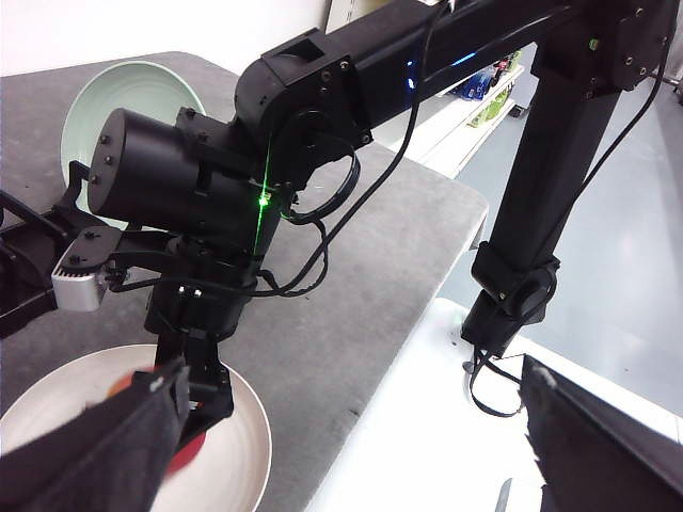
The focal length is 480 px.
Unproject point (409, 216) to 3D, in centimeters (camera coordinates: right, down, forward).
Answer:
(9.2, -6.7, 82.2)

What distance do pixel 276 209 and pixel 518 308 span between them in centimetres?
32.4

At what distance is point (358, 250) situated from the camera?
0.70 metres

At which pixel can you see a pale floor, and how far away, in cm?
[630, 267], 262.4 cm

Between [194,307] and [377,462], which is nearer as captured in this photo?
[194,307]

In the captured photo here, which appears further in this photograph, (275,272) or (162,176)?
(275,272)

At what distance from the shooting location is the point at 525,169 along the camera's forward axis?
0.45 m

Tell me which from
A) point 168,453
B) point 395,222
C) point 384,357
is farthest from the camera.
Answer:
point 395,222

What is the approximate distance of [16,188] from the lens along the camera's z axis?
599 mm

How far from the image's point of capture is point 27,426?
1.214 feet

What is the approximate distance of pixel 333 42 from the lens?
0.936 feet

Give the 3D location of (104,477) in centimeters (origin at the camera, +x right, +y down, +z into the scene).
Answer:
(-4.4, 3.9, 8.5)

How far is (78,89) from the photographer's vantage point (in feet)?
2.77

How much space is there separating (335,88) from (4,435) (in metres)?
0.34

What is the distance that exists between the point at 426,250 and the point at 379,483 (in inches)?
15.44

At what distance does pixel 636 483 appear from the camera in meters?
0.08

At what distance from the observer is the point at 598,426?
8.9 cm

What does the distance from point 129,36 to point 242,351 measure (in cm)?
84.7
